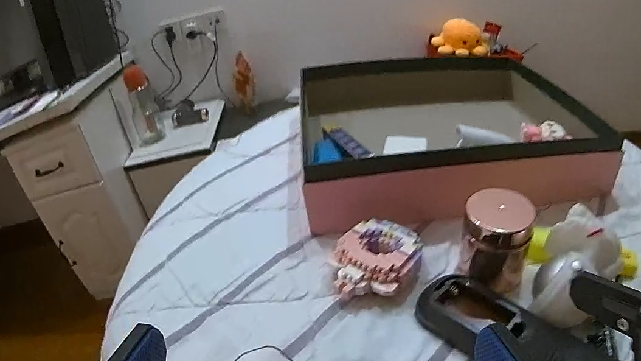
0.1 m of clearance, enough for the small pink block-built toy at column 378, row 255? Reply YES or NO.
YES
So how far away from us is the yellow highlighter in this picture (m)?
0.198 m
